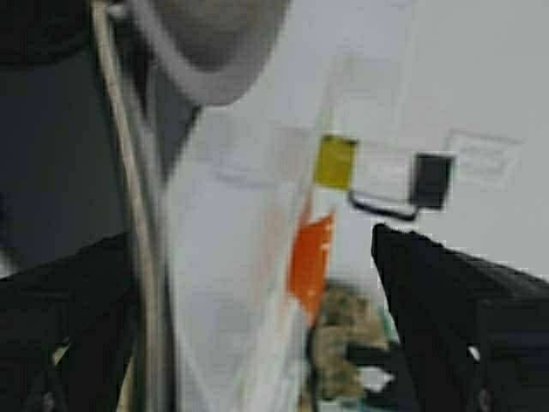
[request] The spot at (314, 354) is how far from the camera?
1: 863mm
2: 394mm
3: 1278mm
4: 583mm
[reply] 3
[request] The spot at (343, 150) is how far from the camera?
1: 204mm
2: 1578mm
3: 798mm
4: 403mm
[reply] 3
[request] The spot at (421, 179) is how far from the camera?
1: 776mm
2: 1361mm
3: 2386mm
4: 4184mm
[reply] 1
